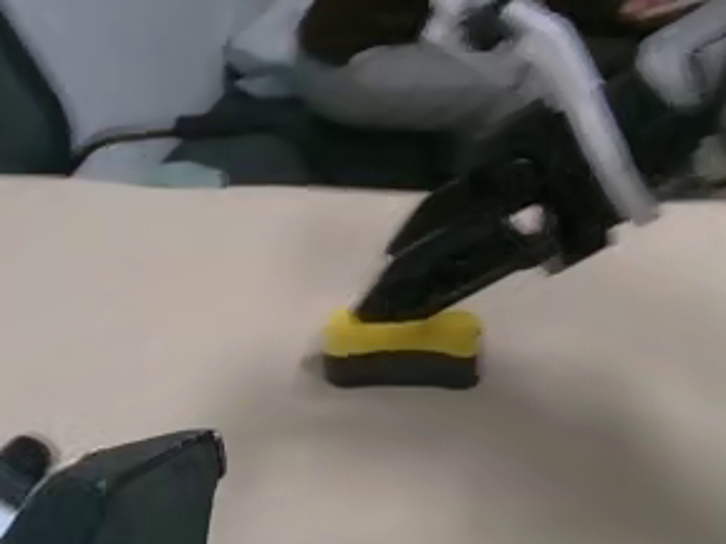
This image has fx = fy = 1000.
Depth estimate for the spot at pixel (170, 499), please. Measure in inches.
3.5in
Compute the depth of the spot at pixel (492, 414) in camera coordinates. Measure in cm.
39.9cm
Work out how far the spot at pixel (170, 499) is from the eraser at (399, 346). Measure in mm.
329mm
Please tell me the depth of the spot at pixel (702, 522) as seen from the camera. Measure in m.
0.337m
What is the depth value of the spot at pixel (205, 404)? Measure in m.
0.413m
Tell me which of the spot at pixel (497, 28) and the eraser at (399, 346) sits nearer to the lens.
The spot at pixel (497, 28)
